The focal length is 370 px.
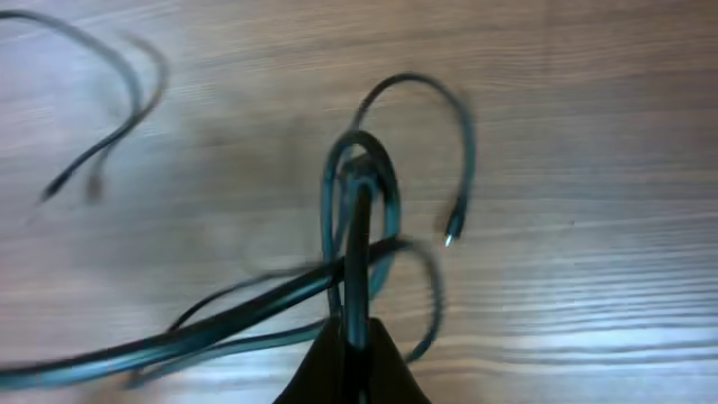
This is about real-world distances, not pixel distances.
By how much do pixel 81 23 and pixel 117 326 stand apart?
0.298 m

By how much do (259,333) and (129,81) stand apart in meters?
0.270

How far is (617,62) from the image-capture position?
0.959 ft

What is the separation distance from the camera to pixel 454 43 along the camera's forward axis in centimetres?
30.1

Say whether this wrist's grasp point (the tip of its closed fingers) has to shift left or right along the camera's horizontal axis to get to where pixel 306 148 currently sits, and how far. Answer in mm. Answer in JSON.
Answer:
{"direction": "left", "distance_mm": 43}

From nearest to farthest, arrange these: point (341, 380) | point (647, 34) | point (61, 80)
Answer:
point (341, 380), point (647, 34), point (61, 80)

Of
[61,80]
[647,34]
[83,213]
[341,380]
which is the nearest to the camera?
[341,380]

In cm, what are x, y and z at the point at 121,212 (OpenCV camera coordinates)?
(-23.0, 1.1, 35.5)

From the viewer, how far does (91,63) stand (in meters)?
0.331

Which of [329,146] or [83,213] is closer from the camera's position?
[329,146]

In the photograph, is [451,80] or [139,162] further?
[139,162]

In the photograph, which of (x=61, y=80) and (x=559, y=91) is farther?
(x=61, y=80)

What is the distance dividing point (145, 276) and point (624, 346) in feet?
1.538

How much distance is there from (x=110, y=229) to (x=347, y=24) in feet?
0.988

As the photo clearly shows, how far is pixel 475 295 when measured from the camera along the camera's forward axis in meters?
0.339

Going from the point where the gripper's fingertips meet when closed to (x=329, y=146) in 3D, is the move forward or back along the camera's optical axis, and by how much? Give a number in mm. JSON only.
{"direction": "forward", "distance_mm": 231}

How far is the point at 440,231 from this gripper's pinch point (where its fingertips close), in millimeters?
249

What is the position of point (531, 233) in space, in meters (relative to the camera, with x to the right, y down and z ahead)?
(0.158, 0.029, 0.324)

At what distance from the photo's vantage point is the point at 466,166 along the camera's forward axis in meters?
0.319

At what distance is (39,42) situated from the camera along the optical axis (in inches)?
13.05

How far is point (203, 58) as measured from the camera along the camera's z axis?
0.321 m

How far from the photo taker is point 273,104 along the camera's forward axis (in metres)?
0.323

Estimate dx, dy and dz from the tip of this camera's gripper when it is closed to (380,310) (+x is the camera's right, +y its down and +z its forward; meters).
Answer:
(0.025, 0.070, 0.256)

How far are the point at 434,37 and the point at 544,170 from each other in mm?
147

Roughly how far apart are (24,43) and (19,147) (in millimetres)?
98

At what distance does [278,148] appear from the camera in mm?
330

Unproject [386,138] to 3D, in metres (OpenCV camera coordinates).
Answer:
(0.027, -0.055, 0.320)
